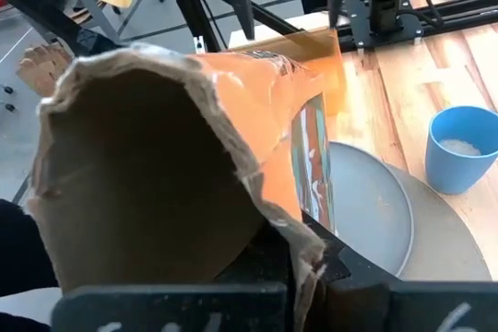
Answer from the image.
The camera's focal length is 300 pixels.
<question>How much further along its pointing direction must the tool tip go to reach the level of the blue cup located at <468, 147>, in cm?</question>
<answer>around 27.5 cm</answer>
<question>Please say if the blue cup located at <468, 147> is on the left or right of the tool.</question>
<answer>right</answer>
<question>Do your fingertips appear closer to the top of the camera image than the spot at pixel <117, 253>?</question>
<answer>yes</answer>
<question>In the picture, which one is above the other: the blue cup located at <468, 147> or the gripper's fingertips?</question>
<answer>the blue cup located at <468, 147></answer>
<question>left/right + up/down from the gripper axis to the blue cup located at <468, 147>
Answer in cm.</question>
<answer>25.9 cm right / 5.4 cm down</answer>
